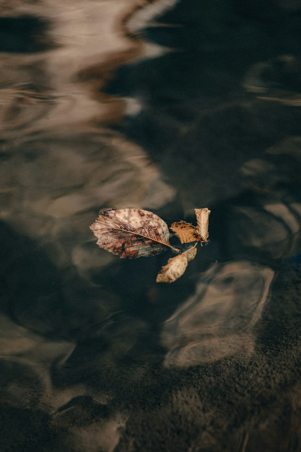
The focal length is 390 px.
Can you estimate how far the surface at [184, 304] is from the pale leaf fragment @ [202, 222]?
Around 0.071m.
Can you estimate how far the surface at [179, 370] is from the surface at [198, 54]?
Around 0.281m.
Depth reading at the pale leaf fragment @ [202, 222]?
Around 0.334m.
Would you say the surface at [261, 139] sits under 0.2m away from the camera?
Nope.
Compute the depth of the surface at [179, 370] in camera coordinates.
Around 0.305m.
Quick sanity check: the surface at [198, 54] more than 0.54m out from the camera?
Nope.
